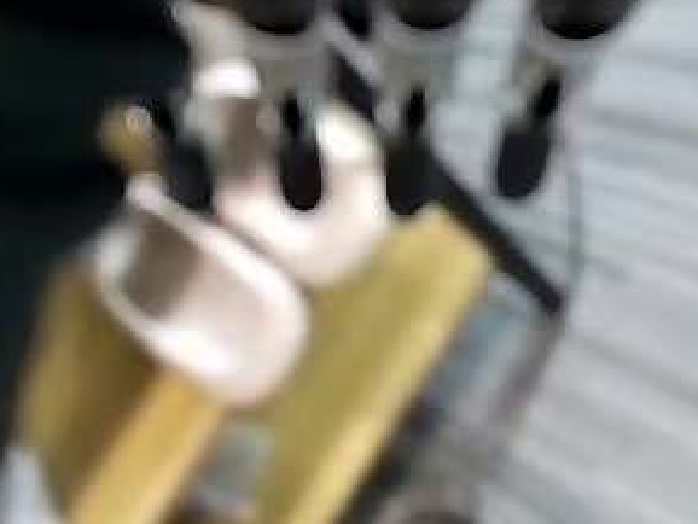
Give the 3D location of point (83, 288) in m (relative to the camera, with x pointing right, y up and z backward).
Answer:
(-0.226, -0.024, -0.658)

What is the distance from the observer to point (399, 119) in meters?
0.151

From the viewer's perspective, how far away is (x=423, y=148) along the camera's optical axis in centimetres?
15.7

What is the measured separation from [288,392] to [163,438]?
8.62 inches

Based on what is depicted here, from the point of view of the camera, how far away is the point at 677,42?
79.6 cm

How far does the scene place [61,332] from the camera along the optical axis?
65.4 centimetres

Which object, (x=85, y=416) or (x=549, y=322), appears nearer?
(x=85, y=416)

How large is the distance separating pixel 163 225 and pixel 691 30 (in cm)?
58.2

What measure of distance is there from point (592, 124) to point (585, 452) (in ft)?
1.154

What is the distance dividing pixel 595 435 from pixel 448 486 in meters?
0.153

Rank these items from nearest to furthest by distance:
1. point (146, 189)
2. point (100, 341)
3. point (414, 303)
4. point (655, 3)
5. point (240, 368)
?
point (240, 368), point (146, 189), point (100, 341), point (414, 303), point (655, 3)

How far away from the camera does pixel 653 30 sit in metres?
0.820

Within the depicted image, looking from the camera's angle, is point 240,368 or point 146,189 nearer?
point 240,368

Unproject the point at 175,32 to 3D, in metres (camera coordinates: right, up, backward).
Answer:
(-0.014, 0.019, -0.067)

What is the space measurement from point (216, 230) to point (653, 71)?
51.8cm

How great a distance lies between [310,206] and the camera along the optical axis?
0.562 ft

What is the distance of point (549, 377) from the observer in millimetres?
717

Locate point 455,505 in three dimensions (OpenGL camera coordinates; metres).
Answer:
(0.105, -0.238, -0.715)

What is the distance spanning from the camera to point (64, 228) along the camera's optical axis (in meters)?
0.071

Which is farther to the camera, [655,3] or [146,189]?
[655,3]

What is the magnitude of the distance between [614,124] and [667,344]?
252mm

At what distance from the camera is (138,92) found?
0.223 feet

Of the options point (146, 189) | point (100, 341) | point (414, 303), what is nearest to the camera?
point (146, 189)
